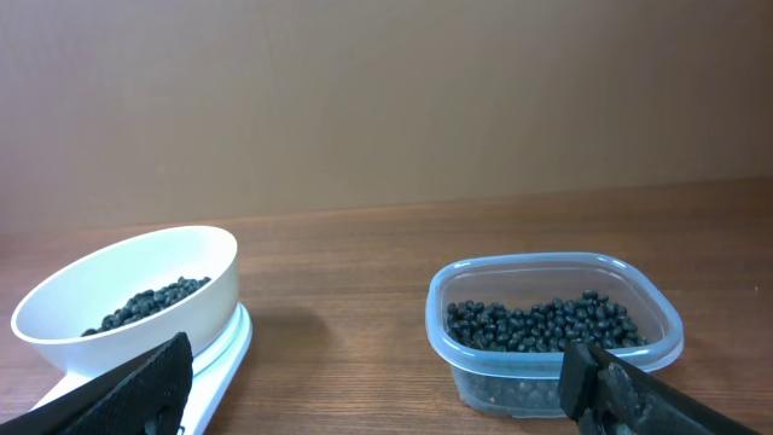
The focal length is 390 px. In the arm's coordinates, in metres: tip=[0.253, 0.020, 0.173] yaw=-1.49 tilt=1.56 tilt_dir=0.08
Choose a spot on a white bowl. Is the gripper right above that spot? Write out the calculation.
White bowl: at (140, 264)
Where the gripper would land: below the image
Offset right in the image ≈ -0.263 m
Offset up in the image ≈ 0.265 m
Image right, in the arm's axes = (cos(yaw), sin(yaw)) = (cos(-1.49), sin(-1.49)) = (0.081, -0.997)
Image up, in the arm's axes = (-sin(yaw), cos(yaw)) = (0.997, 0.081)
Move = offset right × image right + offset up × image up = -0.263 × (0.081, -0.997) + 0.265 × (0.997, 0.081) = (0.243, 0.284) m
Target = tip + move = (0.253, 0.020) + (0.243, 0.284) = (0.496, 0.304) m
Distance to move = √(0.243² + 0.284²) = 0.374 m
Lined up (within 0.02 m)? 0.374 ≥ 0.02, so no
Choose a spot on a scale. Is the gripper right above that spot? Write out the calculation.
Scale: at (219, 360)
Where the gripper would land: below the image
Offset right in the image ≈ -0.161 m
Offset up in the image ≈ 0.177 m
Image right, in the arm's axes = (cos(yaw), sin(yaw)) = (cos(-1.49), sin(-1.49)) = (0.081, -0.997)
Image up, in the arm's axes = (-sin(yaw), cos(yaw)) = (0.997, 0.081)
Move = offset right × image right + offset up × image up = -0.161 × (0.081, -0.997) + 0.177 × (0.997, 0.081) = (0.163, 0.175) m
Target = tip + move = (0.253, 0.020) + (0.163, 0.175) = (0.416, 0.195) m
Distance to move = √(0.163² + 0.175²) = 0.239 m
Lined up (within 0.02 m)? 0.239 ≥ 0.02, so no
